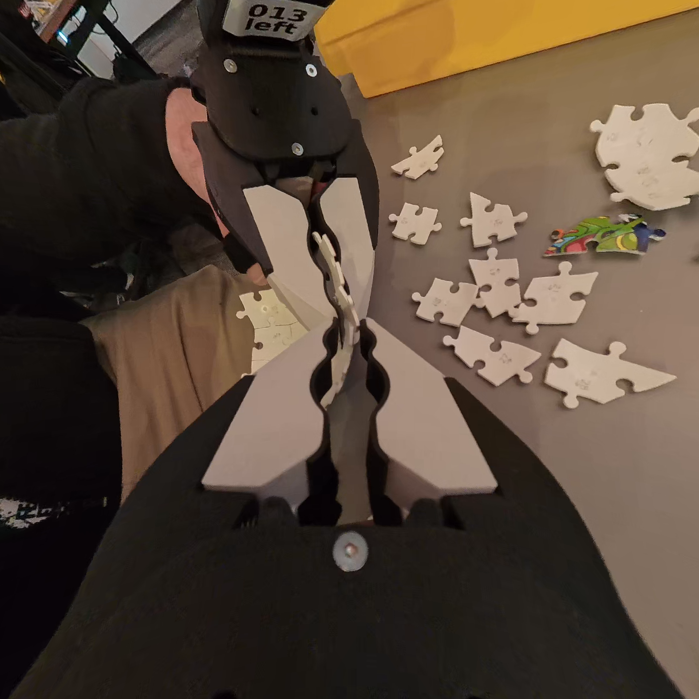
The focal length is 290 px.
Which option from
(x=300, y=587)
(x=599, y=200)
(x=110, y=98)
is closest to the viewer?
(x=300, y=587)

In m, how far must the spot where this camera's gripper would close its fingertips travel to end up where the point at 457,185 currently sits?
0.13

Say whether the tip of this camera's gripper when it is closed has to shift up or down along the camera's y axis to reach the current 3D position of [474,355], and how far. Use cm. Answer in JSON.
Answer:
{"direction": "down", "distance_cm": 1.8}

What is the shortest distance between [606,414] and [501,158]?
0.551 ft

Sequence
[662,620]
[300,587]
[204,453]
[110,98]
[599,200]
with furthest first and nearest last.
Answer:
[110,98], [599,200], [662,620], [204,453], [300,587]

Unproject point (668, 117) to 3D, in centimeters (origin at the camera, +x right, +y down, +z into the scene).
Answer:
(16.5, -12.0, 15.2)

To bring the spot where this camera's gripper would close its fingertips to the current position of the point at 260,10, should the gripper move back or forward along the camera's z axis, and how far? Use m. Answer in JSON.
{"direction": "back", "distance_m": 0.038}

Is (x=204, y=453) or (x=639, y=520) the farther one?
(x=639, y=520)

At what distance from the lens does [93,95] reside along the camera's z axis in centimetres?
20.7

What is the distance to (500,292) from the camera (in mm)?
162

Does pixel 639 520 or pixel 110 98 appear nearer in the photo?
pixel 639 520

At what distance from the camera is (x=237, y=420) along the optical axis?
79mm

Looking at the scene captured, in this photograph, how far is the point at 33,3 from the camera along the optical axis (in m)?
1.60

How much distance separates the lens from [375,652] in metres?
0.04

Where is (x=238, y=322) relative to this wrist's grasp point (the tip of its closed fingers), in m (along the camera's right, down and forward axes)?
(-0.117, -0.013, 0.155)

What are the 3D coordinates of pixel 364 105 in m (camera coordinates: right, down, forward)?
(0.014, -0.230, 0.276)

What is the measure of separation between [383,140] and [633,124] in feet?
0.54

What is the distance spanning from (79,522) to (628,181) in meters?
0.40

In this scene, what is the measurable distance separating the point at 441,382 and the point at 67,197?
1.031 ft

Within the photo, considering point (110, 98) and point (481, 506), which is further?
point (110, 98)

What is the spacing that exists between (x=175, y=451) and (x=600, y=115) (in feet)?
0.89

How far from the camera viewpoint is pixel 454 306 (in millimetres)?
171

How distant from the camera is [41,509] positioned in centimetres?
19.0

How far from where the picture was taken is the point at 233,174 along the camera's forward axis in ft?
0.46

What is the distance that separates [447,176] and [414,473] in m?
0.21

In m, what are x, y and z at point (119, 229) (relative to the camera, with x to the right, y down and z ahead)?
(-0.206, -0.107, 0.262)

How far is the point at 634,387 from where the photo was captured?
0.12 metres
